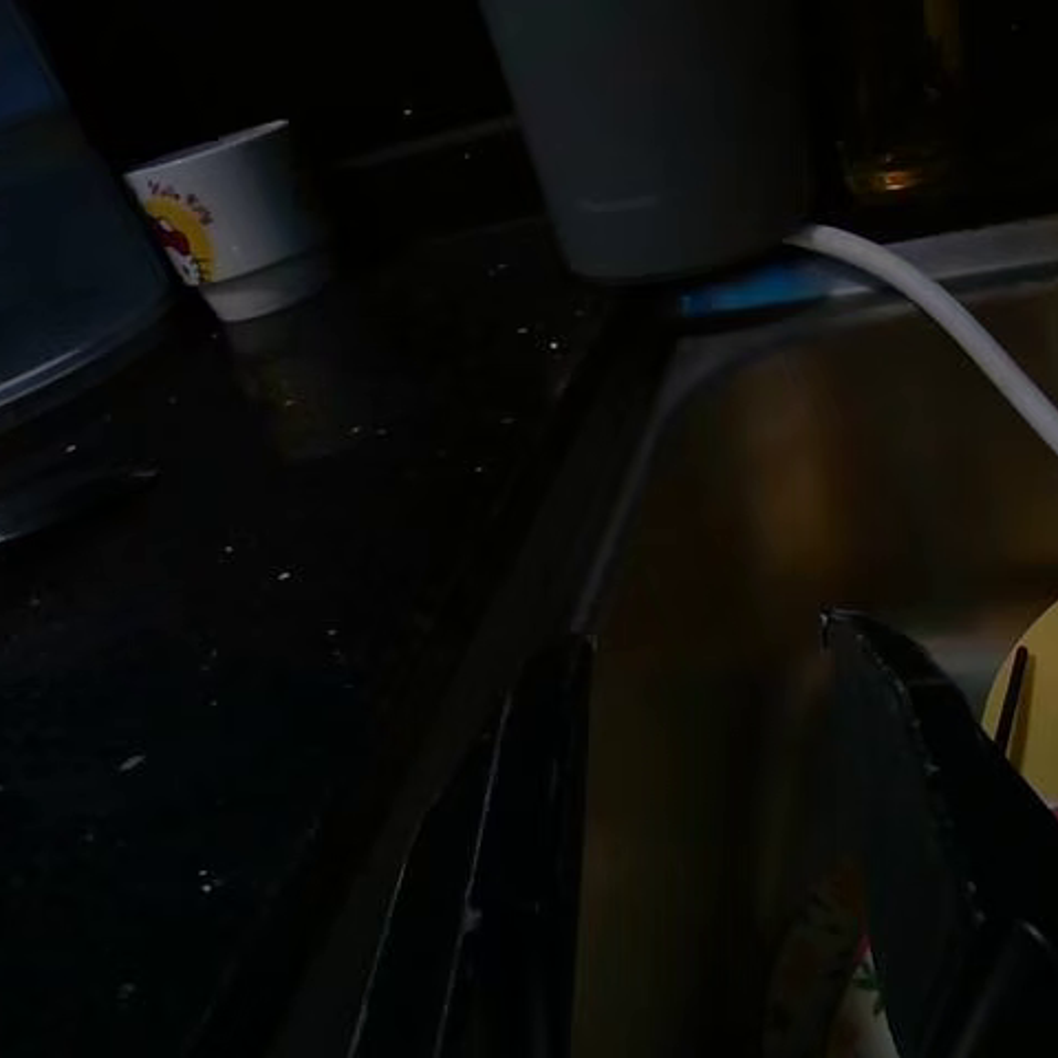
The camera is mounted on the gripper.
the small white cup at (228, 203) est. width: 8 centimeters.
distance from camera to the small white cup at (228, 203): 44 centimeters.
